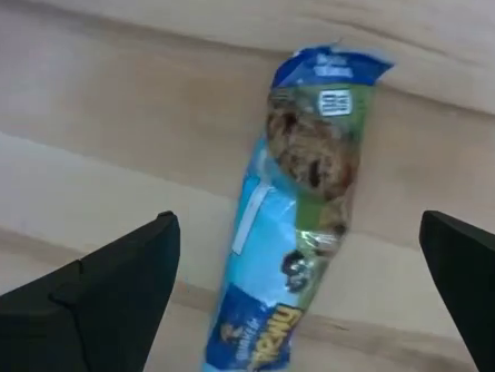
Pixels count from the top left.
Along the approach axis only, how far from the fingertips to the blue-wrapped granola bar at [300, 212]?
10 mm forward.
